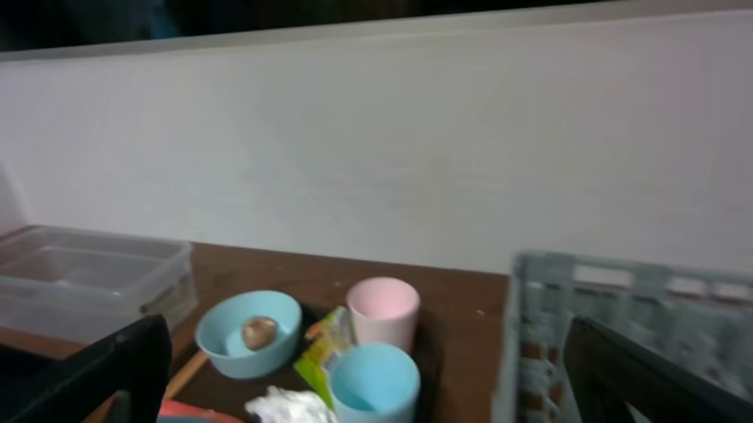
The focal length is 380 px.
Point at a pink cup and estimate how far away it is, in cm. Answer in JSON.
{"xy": [382, 299], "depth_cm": 44.7}
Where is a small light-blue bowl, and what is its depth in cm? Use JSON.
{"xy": [241, 363], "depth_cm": 40.2}
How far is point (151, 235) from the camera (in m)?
0.79
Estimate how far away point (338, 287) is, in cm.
59.4
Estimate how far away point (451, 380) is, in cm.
41.6
